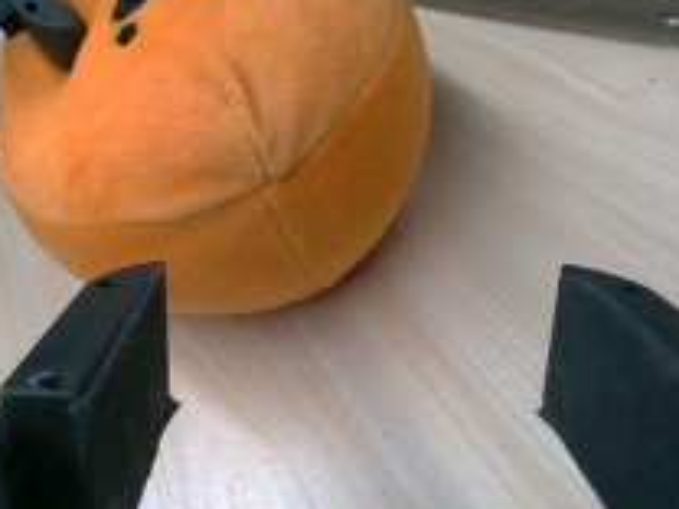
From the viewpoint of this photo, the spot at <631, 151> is 212 millimeters away.
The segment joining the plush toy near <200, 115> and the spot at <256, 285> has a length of 46 millimeters.
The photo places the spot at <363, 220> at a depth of 177 millimeters.
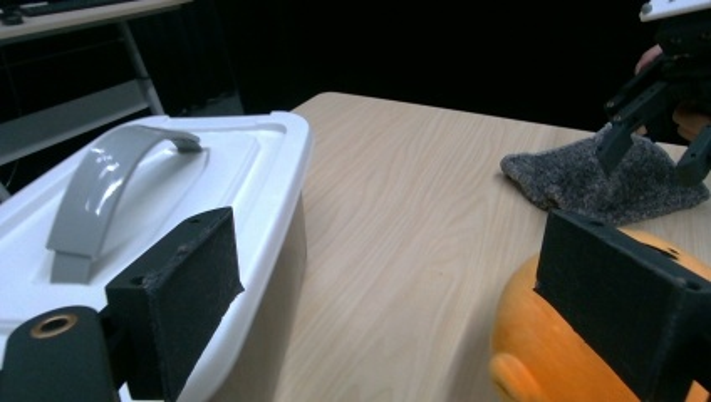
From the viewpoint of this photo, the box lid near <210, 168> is 237 millimeters away.
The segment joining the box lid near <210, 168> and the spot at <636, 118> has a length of 338 millimeters.
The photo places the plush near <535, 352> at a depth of 176 millimeters.
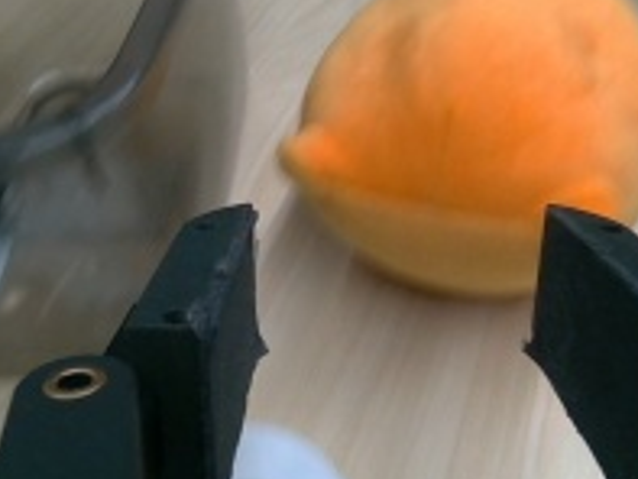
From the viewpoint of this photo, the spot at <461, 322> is 266 millimeters away.
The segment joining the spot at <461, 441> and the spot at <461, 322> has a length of 48 millimeters.
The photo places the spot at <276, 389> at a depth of 255 millimeters.
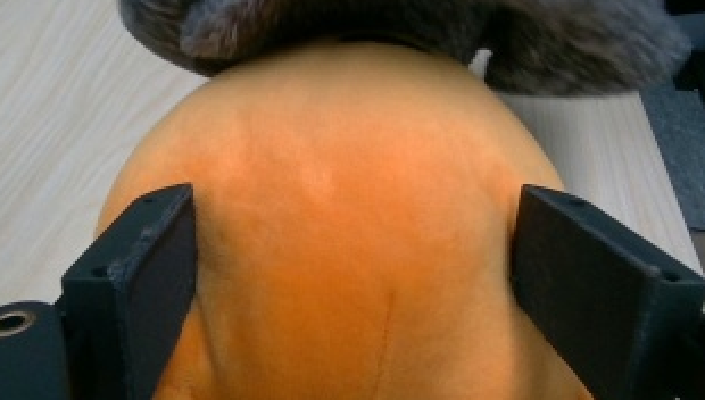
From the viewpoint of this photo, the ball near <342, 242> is 89 millimeters away.
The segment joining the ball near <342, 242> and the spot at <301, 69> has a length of 38 millimeters.
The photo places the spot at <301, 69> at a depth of 101 millimeters.
